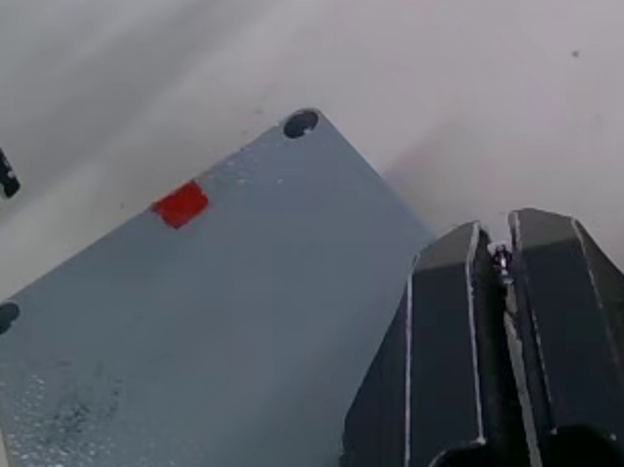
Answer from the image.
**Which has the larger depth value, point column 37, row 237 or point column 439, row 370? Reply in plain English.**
I'd go with point column 37, row 237.

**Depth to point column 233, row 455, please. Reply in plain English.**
Looks like 12.3 cm.

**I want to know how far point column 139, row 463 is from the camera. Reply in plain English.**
Maybe 12.7 cm.

